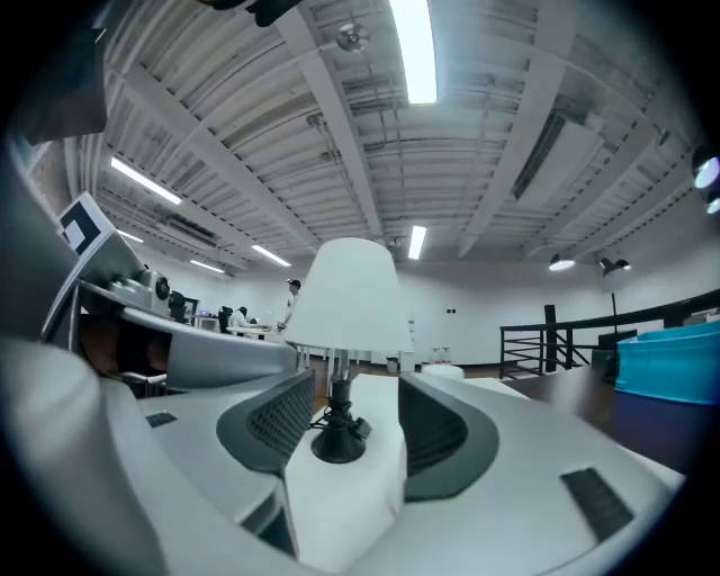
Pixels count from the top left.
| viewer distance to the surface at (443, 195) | 2.20 meters |
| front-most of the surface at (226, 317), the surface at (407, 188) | the surface at (407, 188) |
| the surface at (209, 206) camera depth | 2.37 meters |
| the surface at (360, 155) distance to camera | 1.46 meters |
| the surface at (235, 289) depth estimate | 4.84 meters |
